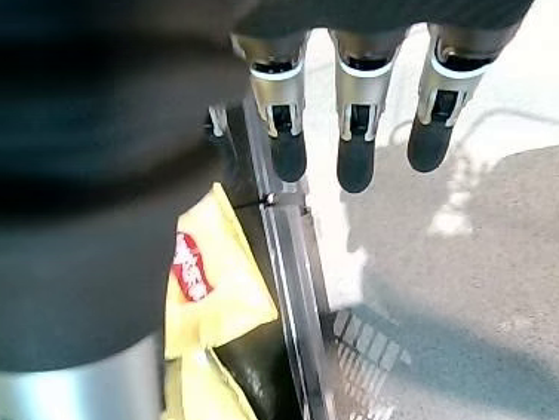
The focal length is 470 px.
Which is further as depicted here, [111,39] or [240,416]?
[240,416]

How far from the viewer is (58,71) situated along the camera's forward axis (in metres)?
0.048

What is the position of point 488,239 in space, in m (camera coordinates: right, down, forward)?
(0.264, 0.038, 0.592)

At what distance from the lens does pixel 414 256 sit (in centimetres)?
62.5

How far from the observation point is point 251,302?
1.631ft

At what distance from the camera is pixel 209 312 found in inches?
18.81

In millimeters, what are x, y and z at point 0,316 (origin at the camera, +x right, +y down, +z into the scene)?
(-36, 14, 59)

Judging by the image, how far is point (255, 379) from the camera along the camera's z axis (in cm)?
51.7

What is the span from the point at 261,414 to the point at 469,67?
47.6 centimetres

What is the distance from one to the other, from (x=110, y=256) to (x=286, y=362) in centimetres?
52.0

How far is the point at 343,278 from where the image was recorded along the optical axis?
661 mm

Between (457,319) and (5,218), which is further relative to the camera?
(457,319)

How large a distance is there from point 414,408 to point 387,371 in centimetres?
6.2

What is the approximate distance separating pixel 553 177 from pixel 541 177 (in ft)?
0.042

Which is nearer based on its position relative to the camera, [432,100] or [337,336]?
[432,100]

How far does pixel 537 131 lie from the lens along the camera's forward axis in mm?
584

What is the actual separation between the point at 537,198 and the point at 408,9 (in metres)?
0.573

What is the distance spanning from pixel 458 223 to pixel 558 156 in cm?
13.2

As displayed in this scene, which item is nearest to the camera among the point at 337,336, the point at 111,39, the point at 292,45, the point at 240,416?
the point at 111,39

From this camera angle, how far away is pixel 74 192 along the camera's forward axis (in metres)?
0.054

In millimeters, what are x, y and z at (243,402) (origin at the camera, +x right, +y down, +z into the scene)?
(-38, 207, 479)

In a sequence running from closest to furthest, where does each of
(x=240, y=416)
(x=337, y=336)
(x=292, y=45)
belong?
(x=292, y=45) → (x=240, y=416) → (x=337, y=336)

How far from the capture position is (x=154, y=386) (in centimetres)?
7.7
